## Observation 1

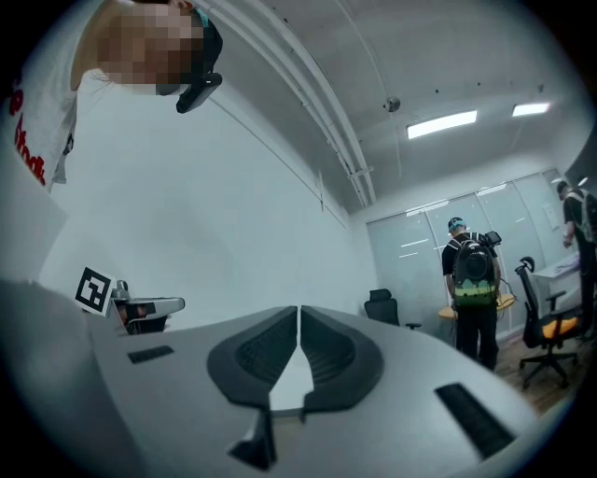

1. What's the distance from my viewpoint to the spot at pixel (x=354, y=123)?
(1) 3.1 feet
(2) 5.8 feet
2
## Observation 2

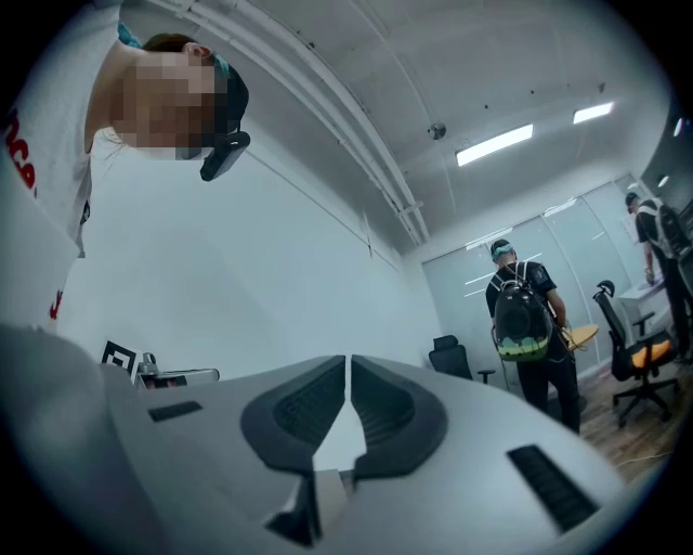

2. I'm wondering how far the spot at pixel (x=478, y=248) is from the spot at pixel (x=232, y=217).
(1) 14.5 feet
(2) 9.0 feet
2
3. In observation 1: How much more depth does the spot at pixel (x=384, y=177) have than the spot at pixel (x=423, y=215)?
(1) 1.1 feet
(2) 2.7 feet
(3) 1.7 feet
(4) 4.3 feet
3
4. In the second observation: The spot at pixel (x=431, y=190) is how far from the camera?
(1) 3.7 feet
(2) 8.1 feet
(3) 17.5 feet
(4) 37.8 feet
2
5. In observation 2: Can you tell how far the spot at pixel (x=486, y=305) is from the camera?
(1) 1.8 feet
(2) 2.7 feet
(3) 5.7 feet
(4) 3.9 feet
3
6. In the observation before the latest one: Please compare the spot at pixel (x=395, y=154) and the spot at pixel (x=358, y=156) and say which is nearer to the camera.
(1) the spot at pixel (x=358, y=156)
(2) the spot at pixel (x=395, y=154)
1
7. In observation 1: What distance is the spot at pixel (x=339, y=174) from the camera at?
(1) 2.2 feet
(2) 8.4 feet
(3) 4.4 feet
2
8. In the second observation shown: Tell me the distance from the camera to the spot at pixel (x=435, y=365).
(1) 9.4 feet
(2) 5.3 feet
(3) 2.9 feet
2
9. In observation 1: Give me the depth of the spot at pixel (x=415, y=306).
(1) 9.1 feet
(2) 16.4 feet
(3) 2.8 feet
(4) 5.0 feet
4
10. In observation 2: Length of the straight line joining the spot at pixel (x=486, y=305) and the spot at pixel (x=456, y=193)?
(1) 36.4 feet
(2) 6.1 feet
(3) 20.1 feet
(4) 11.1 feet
2
